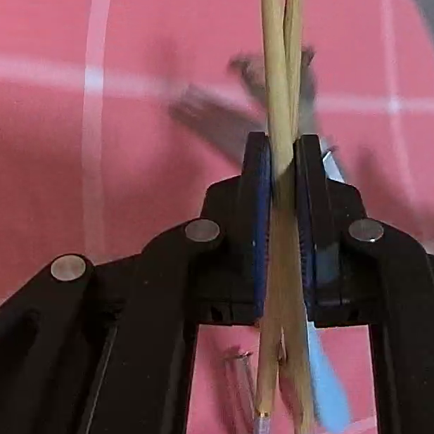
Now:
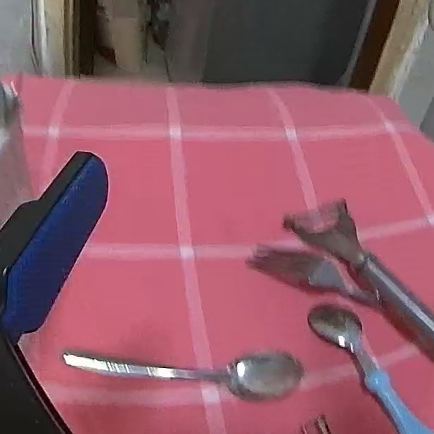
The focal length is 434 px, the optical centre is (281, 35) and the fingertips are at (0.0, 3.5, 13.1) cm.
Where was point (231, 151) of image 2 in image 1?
out of view
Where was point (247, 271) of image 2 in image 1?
[169, 122]
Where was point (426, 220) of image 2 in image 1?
[387, 104]
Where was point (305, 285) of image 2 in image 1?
[235, 158]
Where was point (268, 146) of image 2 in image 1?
out of view
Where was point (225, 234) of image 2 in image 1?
[151, 59]
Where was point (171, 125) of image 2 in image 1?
out of view
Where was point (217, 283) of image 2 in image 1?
[126, 134]
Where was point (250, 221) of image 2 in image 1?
[187, 46]
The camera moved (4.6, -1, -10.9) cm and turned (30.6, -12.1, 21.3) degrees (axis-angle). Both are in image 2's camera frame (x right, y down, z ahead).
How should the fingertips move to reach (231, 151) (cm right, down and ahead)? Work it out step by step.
In image 1: out of view, so can't triangulate
Estimated depth ≈ 34.8 cm
Right of the camera ≈ -4.1 cm
Down from the camera ≈ 9.6 cm
Offset = (right, down, depth) - fingertips = (-4.1, 9.6, 34.8) - (0.0, 3.5, 13.1) = (-4.1, 6.1, 21.7) cm
Between the fingers? no
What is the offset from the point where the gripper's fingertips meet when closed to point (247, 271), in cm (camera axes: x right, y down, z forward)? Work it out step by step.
In image 1: (169, 122)
Lens distortion: too large to triangulate
Estimated depth ≈ 26.5 cm
Right of the camera ≈ -2.3 cm
Down from the camera ≈ 16.1 cm
Offset = (right, down, depth) - fingertips = (-2.3, 16.1, 26.5) - (0.0, 3.5, 13.1) = (-2.3, 12.6, 13.4) cm
Between the fingers? no
